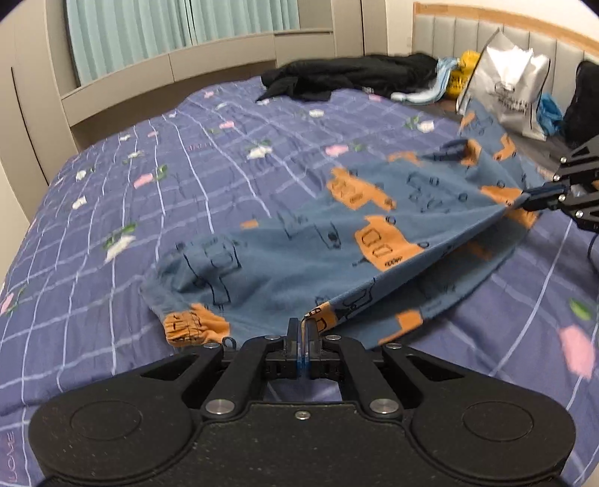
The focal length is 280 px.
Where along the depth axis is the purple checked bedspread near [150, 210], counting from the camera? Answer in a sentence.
The range from the camera to the purple checked bedspread near [150, 210] is 14.5in.
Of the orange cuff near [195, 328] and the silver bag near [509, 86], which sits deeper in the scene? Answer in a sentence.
Between the orange cuff near [195, 328] and the silver bag near [509, 86], the greater distance from the camera belongs to the silver bag.
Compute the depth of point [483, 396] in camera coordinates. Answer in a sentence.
Seen from the camera, point [483, 396] lies at a depth of 2.2in.
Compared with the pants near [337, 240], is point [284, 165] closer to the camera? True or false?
false
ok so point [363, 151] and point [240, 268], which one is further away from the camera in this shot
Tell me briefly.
For point [363, 151] versus point [240, 268], the deeper object is point [363, 151].
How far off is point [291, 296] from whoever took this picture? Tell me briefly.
The z-distance from the camera to point [291, 296] is 8.3in.
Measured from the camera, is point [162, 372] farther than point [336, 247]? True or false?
false
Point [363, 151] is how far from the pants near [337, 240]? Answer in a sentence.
A string stretched from the pants near [337, 240] to point [363, 151] would measure 9.2in.
